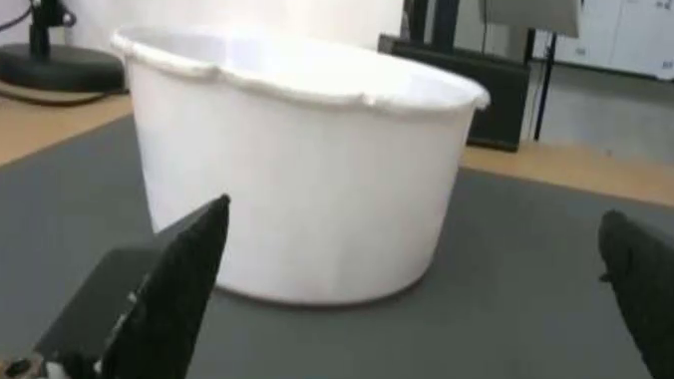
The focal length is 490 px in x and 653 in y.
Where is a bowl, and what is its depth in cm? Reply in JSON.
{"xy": [300, 175], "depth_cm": 24.2}
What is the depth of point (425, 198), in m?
0.287
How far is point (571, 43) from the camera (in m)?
2.822
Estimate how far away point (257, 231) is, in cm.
25.4
